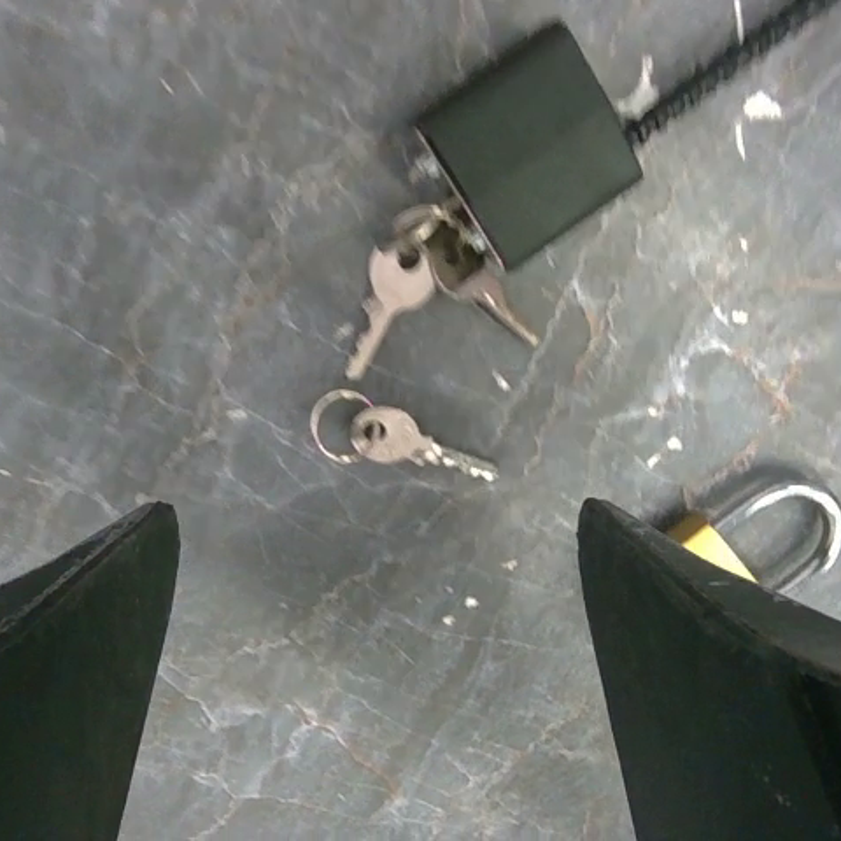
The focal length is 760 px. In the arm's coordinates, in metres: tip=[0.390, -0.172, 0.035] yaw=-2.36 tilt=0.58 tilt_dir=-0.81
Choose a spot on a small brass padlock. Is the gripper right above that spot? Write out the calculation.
Small brass padlock: pixel (768, 486)
Going straight down, the gripper lands at: (374, 473)
Error right in the image ~ 0.093 m
Error up in the image ~ -0.005 m
Image right, in the arm's axes = (cos(yaw), sin(yaw)) = (cos(-2.36), sin(-2.36)) = (-0.710, -0.704)
Image up, in the arm's axes = (-sin(yaw), cos(yaw)) = (0.704, -0.710)
Move = error right * image right + error up * image up = 0.093 * (-0.710, -0.704) + (-0.005) * (0.704, -0.710) = (-0.070, -0.062) m
New position = tip + move = (0.390, -0.172) + (-0.070, -0.062) = (0.320, -0.234) m
Length of the move = sqrt((-0.070)**2 + (-0.062)**2) = 0.094 m
Lined up (within 0.02 m)? 0.094 >= 0.02, so no
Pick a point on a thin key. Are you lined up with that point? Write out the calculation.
Thin key: pixel (402, 284)
Going straight down, the gripper lands at: (374, 473)
Error right in the image ~ 0.006 m
Error up in the image ~ 0.043 m
Image right, in the arm's axes = (cos(yaw), sin(yaw)) = (cos(-2.36), sin(-2.36)) = (-0.710, -0.704)
Image up, in the arm's axes = (-sin(yaw), cos(yaw)) = (0.704, -0.710)
Move = error right * image right + error up * image up = 0.006 * (-0.710, -0.704) + 0.043 * (0.704, -0.710) = (0.026, -0.035) m
New position = tip + move = (0.390, -0.172) + (0.026, -0.035) = (0.416, -0.207) m
Length of the move = sqrt(0.026**2 + (-0.035)**2) = 0.044 m
Lined up (within 0.02 m)? 0.044 >= 0.02, so no
